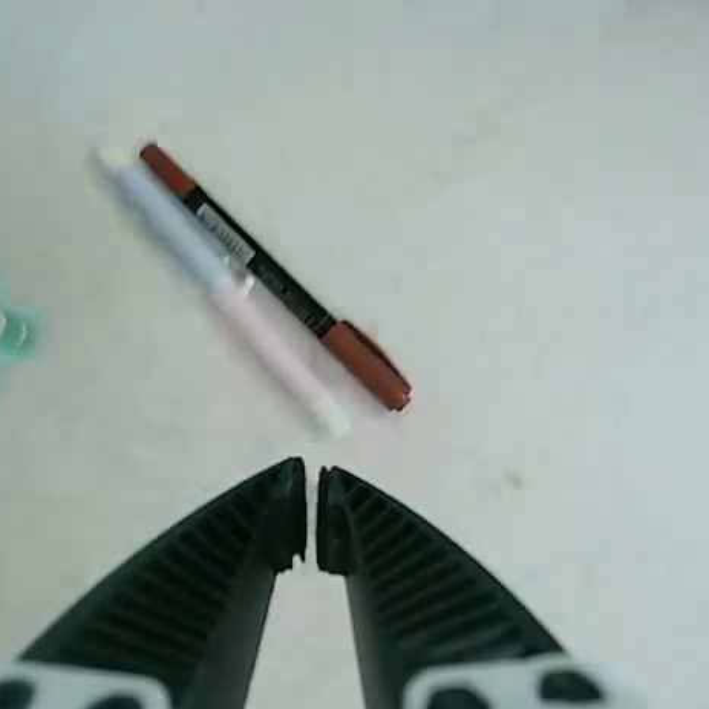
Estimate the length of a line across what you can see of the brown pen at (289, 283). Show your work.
True size ≈ 15.2 cm
Edge pixels: (150, 144), (408, 403)
Apparent size = √((408 − 150)² + (403 − 144)²) = 366 px
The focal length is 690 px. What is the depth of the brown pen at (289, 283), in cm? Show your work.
Distance from the camera = focal length × true size ÷ apparent size = 690 × 15.2 ÷ 366 = 28.7 cm
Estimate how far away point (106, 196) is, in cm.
28.2
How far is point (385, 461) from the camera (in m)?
0.280
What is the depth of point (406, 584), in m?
0.101
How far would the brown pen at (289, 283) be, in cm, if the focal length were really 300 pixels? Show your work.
Distance from the camera = focal length × true size ÷ apparent size = 300 × 15.2 ÷ 366 = 12.5 cm
